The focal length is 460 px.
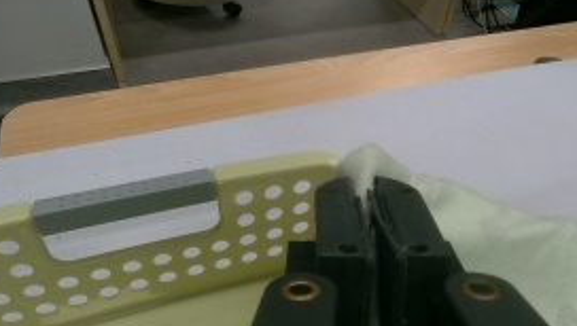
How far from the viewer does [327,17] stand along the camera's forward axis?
1752 millimetres

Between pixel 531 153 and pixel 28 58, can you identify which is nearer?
pixel 531 153

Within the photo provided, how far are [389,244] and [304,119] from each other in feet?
1.011

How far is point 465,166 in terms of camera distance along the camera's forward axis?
1.150 feet

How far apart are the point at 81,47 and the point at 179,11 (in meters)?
0.519

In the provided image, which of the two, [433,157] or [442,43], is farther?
[442,43]

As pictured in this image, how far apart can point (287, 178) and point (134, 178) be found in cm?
14.7

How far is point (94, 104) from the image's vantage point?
42.3 cm

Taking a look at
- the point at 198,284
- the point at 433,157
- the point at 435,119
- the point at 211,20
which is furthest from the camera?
the point at 211,20

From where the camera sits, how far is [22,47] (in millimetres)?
1261

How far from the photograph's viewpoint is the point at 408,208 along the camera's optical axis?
8.9cm

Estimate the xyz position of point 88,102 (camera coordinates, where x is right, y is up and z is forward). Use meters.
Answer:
(-0.179, 0.053, 0.426)

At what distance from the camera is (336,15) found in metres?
1.764

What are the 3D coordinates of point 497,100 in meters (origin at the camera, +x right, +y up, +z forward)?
(0.191, 0.057, 0.414)

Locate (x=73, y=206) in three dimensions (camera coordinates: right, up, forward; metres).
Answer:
(-0.093, -0.019, 0.205)

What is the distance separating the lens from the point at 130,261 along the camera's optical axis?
232 mm

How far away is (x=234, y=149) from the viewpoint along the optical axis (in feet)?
1.168

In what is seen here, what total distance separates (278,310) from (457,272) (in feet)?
0.102

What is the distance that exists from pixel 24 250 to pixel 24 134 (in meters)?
0.220

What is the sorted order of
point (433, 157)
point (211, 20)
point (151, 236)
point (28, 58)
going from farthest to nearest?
1. point (211, 20)
2. point (28, 58)
3. point (433, 157)
4. point (151, 236)

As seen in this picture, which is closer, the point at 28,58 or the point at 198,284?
the point at 198,284

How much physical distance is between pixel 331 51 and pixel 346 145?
127.6 cm

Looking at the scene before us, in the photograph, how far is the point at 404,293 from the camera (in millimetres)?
74
